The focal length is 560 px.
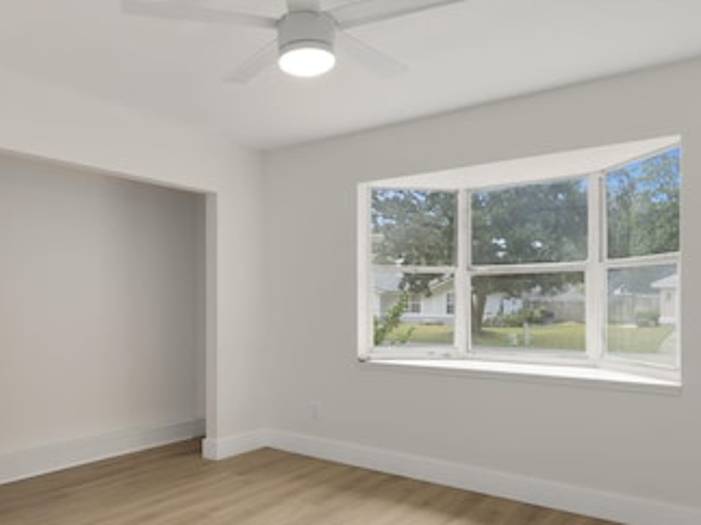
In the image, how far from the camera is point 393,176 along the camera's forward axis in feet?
13.7

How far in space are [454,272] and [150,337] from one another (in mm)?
2587

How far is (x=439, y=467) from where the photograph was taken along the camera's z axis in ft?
12.5

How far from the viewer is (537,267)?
4139mm

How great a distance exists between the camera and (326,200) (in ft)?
14.6

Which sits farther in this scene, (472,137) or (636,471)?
(472,137)

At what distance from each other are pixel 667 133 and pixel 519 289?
139 centimetres

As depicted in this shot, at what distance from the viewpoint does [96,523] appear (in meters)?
2.81

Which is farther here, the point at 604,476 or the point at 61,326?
the point at 61,326

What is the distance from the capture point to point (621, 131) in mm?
3411

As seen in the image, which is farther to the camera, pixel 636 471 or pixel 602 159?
pixel 602 159

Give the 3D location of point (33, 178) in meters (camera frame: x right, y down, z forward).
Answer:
(-2.31, -0.60, 3.81)

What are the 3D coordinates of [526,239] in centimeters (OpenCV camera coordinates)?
(121, -14, 425)

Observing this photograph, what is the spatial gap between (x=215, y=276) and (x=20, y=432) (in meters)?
1.82

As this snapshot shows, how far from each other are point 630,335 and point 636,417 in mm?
666

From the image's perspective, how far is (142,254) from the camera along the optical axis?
4568 mm

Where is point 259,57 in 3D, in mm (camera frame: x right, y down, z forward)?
(-388, -816, 2296)

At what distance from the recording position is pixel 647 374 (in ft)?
11.7

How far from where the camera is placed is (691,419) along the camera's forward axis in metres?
3.13

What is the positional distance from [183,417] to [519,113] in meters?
3.64

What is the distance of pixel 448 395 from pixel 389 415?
0.48 m
